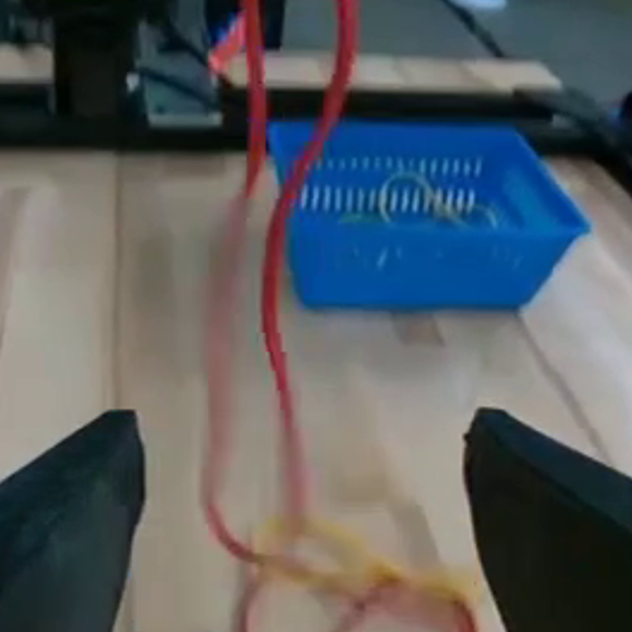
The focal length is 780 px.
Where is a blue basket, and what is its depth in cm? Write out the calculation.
Location: (386, 226)
Edge pixels: (293, 214), (585, 221)
Apparent span = √((585 − 293)² + (221 − 214)²) = 292 px
True span ≈ 14.8 cm
Distance = focal length × true span / apparent span = 780 × 14.8 / 292 = 39.5 cm
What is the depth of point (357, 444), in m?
0.338
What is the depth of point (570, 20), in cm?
338.7
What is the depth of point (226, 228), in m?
0.463
